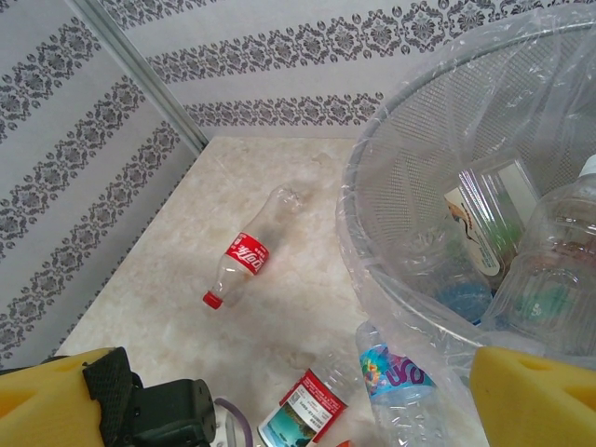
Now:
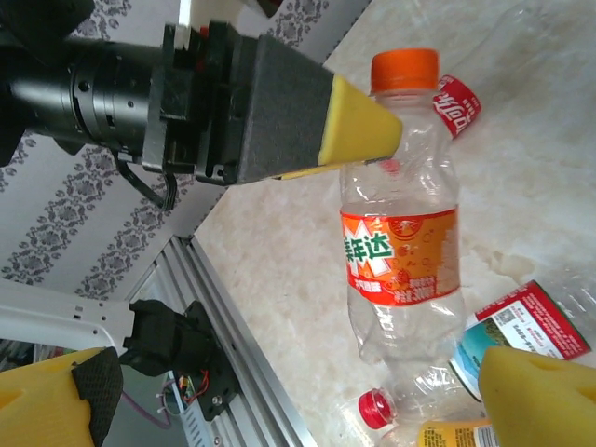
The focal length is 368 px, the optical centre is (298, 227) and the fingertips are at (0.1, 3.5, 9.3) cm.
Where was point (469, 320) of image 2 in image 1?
[276, 408]
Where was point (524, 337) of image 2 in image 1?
[307, 408]
